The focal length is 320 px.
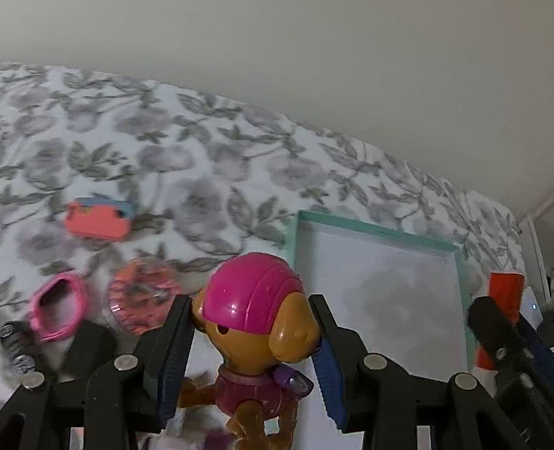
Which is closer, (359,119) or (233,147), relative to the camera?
(233,147)

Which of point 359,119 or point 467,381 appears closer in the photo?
point 467,381

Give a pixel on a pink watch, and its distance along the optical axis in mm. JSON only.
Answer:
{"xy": [58, 311], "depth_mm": 231}

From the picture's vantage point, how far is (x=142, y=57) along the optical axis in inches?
16.07

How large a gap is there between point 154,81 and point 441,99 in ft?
1.427

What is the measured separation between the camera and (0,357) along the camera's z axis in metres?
0.187

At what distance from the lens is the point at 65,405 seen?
5.8cm

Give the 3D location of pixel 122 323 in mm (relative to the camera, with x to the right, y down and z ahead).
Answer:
(-119, 78, 215)

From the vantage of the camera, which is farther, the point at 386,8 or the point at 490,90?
the point at 490,90

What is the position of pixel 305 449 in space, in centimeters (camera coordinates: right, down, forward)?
(3.0, 19.9, 22.8)

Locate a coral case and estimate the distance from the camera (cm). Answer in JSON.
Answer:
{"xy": [95, 222], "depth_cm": 26.9}

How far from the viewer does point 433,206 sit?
17.20 inches

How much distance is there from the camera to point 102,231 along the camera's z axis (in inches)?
10.59

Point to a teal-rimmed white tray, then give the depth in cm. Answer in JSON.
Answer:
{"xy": [376, 231], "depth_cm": 35.0}

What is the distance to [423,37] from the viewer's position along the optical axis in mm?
339

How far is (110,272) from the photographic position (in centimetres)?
26.7

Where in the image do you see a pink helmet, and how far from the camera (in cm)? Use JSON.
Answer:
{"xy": [251, 291], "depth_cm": 9.3}

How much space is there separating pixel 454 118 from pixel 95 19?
1.910 ft

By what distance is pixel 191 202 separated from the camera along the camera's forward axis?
0.330m

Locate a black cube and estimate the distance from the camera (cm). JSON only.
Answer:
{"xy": [89, 350], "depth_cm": 19.4}

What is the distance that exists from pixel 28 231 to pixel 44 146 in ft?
0.422

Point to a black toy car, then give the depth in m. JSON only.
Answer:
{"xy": [16, 347], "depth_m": 0.180}

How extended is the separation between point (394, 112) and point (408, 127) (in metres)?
0.036
